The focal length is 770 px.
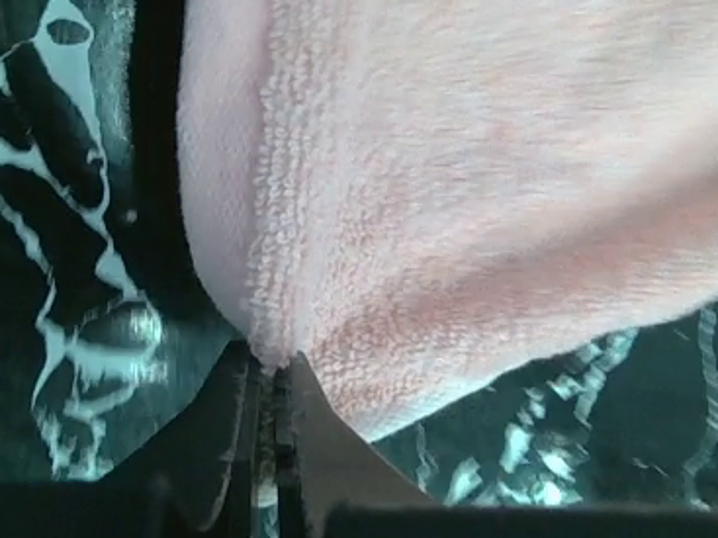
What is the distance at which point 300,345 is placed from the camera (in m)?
0.169

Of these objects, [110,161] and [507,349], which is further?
[507,349]

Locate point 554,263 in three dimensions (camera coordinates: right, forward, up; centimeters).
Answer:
(4.9, 19.9, 0.2)

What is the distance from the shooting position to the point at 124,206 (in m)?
0.151

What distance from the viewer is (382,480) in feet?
0.277

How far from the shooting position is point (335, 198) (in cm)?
16.4

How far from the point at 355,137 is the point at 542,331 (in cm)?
7.6

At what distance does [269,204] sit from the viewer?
0.508 ft

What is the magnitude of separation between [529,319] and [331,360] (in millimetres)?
54

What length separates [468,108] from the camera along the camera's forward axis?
0.574 feet

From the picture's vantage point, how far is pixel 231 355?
13.3 cm

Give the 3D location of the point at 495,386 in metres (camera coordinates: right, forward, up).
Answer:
(0.037, 0.215, -0.032)

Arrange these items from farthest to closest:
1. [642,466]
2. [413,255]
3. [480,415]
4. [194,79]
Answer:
[642,466]
[480,415]
[413,255]
[194,79]

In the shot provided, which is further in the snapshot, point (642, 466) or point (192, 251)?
point (642, 466)

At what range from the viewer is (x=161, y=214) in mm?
155

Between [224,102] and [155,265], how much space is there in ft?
0.123

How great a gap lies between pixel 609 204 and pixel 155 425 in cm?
12.6

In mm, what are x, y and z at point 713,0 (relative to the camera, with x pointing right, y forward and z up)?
(85, 191, 65)

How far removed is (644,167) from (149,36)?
0.129 meters

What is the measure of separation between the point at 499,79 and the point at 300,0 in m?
0.053

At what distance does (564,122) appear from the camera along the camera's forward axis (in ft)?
0.610

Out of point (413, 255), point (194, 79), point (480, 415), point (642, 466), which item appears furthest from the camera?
point (642, 466)

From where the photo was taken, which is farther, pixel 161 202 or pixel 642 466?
pixel 642 466
